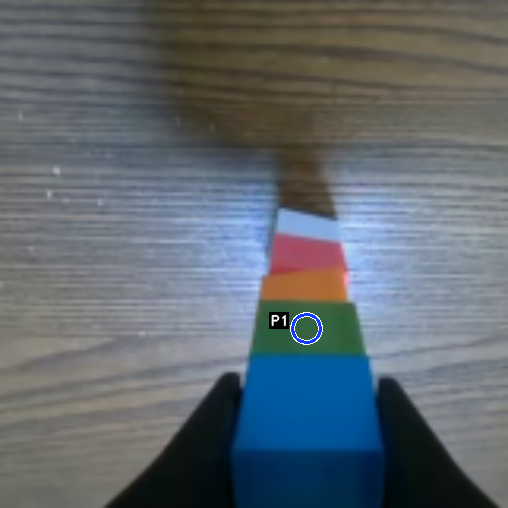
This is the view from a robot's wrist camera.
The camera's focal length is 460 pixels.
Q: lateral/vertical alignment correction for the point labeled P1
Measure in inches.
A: left by 0.0 inches; up by 0.3 inches
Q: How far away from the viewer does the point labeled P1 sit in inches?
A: 4.3 inches
